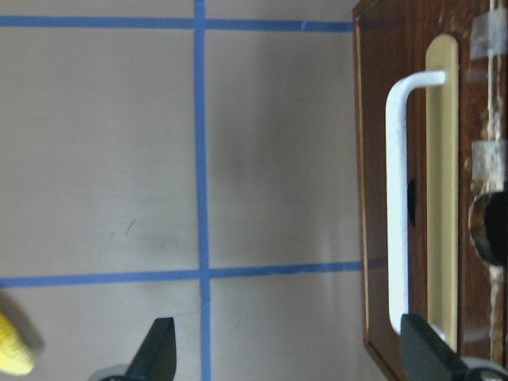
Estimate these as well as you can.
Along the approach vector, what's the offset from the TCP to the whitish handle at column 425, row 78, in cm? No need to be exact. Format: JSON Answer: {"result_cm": 7}
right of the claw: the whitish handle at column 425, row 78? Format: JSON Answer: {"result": true}
